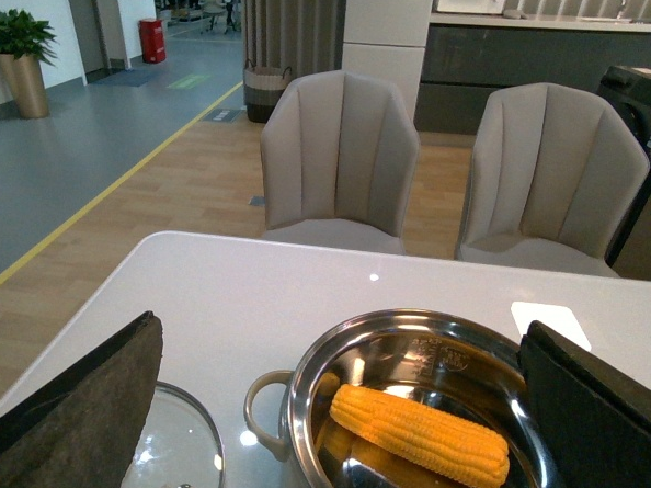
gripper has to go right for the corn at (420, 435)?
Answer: Yes
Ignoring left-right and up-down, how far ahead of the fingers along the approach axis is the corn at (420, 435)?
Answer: About 17.2 centimeters
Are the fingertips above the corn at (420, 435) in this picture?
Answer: Yes
